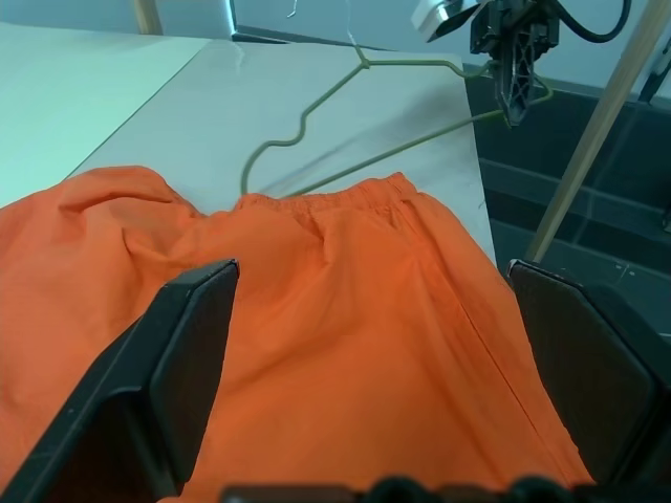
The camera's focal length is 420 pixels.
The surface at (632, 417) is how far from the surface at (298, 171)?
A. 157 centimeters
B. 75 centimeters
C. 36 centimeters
C
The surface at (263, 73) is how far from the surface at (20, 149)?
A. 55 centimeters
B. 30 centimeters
B
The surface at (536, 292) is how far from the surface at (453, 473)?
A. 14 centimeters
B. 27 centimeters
A
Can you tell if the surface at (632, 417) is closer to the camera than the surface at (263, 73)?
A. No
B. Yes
B
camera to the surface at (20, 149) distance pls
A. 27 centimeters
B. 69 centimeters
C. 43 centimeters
C
